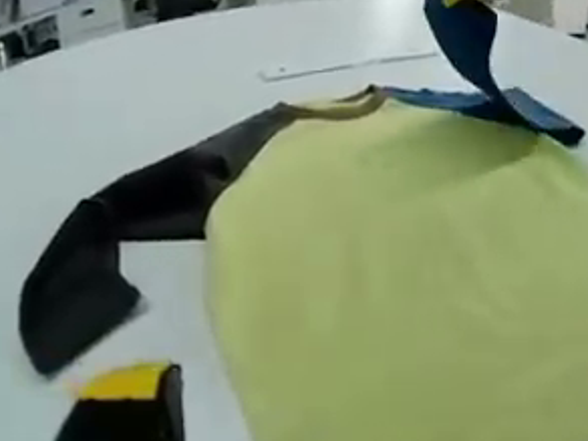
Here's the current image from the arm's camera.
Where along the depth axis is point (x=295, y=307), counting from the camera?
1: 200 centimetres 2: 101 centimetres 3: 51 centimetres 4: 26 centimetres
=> 4
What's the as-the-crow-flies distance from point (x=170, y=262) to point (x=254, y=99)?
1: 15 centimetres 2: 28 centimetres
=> 2
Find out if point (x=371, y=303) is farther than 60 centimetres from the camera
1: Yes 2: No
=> 2
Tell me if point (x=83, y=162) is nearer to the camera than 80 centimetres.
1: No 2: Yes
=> 2
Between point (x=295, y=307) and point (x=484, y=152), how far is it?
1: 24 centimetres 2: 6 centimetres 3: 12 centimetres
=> 1
